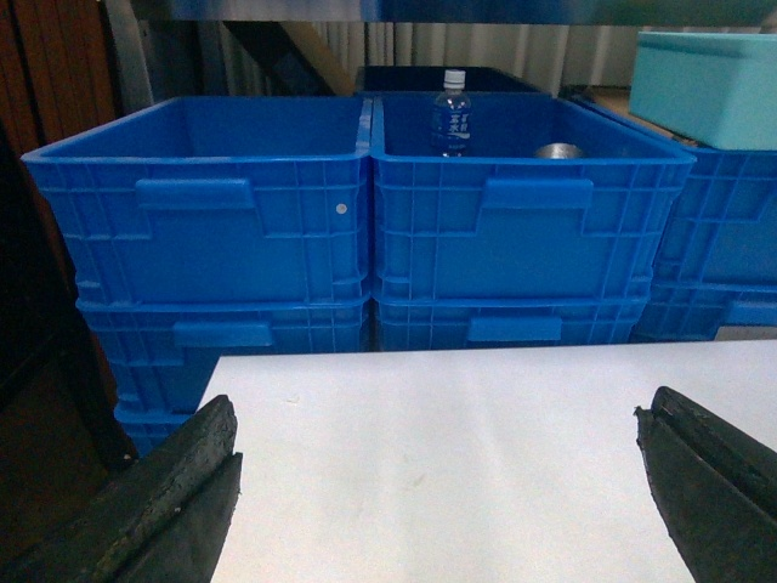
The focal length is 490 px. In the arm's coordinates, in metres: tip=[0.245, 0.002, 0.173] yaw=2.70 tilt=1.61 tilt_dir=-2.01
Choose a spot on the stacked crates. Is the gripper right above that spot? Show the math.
Stacked crates: pixel (361, 219)
Going straight down, the gripper lands: below the image
Error right in the image ≈ -0.047 m
Error up in the image ≈ 0.396 m
Image right, in the arm's axes = (cos(yaw), sin(yaw)) = (cos(2.70), sin(2.70)) = (-0.904, 0.427)
Image up, in the arm's axes = (-sin(yaw), cos(yaw)) = (-0.427, -0.904)
Move = error right × image right + error up × image up = -0.047 × (-0.904, 0.427) + 0.396 × (-0.427, -0.904) = (-0.127, -0.378) m
New position = tip + move = (0.245, 0.002) + (-0.127, -0.378) = (0.118, -0.376) m
Distance to move = √((-0.127)² + (-0.378)²) = 0.399 m
Lined up (within 0.02 m)? 0.399 ≥ 0.02, so no
